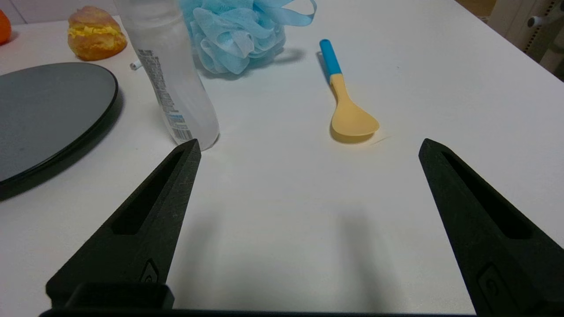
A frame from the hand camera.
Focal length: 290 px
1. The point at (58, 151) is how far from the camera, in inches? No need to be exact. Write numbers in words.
Ten inches
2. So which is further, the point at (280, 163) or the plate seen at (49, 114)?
The plate seen at (49, 114)
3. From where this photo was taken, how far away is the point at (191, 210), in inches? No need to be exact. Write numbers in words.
Eight inches
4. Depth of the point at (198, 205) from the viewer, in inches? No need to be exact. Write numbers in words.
Eight inches
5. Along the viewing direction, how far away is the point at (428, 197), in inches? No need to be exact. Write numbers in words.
Eight inches
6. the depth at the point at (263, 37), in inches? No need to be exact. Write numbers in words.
Thirteen inches
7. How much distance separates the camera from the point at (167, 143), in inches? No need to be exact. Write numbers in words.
Eleven inches
